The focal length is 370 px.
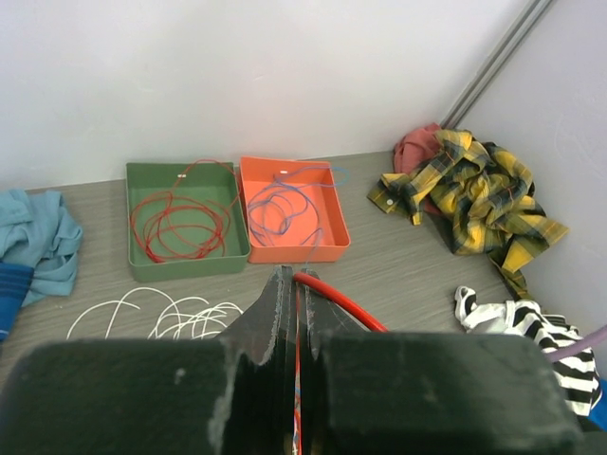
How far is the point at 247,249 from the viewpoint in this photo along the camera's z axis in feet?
2.05

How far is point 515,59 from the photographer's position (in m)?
0.76

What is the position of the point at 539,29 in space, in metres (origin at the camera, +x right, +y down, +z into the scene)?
(0.453, -0.386, 0.711)

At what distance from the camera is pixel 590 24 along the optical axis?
64.0 cm

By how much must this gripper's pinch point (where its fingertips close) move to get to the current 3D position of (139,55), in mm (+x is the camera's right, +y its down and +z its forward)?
(-222, -257, 356)

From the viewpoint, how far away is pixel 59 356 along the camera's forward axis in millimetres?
32

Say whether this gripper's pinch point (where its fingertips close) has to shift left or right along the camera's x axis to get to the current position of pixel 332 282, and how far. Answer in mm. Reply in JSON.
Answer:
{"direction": "right", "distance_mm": 54}

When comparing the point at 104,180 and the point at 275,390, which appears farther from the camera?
the point at 104,180

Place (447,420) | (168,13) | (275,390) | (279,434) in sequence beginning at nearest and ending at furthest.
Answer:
(447,420)
(275,390)
(279,434)
(168,13)

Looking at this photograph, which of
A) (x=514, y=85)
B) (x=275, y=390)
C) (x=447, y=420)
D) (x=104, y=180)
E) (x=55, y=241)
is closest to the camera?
(x=447, y=420)

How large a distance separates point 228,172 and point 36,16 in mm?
352

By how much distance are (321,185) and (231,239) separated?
0.23m

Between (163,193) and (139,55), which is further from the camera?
(163,193)

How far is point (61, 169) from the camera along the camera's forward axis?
613 millimetres

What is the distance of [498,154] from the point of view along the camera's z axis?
0.76 metres

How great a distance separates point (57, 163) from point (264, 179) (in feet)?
1.18

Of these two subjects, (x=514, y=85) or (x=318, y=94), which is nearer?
(x=318, y=94)

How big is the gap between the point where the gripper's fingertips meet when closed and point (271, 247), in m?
0.47

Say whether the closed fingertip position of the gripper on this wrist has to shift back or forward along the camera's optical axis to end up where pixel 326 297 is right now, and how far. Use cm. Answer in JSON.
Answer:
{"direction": "back", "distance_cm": 4.4}

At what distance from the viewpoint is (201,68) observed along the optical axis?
21.96 inches

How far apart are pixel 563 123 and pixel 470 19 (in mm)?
265

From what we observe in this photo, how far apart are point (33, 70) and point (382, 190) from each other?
638 mm

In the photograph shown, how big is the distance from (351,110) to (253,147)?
214 millimetres

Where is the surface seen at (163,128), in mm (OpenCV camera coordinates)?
(-237, -170, 624)

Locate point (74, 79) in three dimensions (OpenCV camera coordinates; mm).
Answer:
(-312, -204, 499)

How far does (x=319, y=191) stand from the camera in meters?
0.79

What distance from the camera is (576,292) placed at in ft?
2.40
